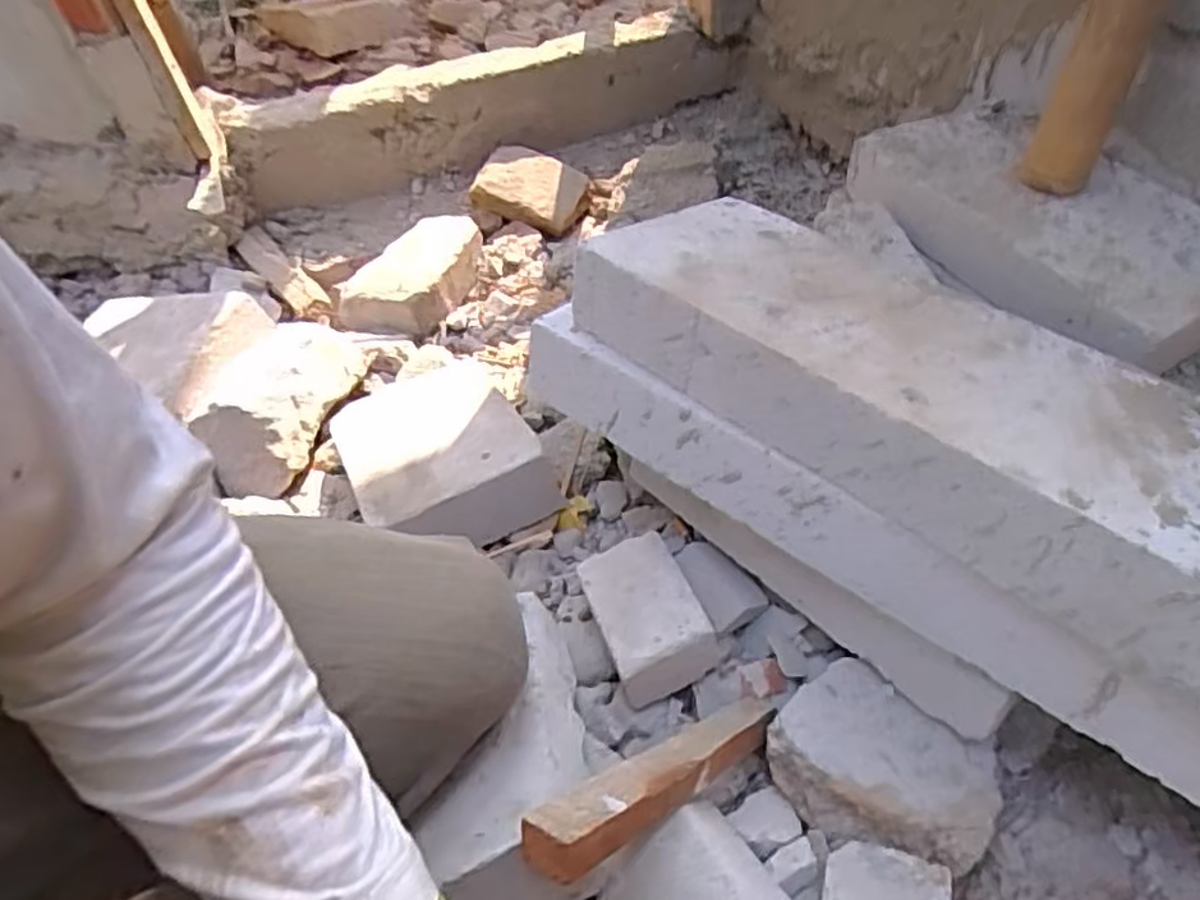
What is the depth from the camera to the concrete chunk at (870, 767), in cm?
53.2
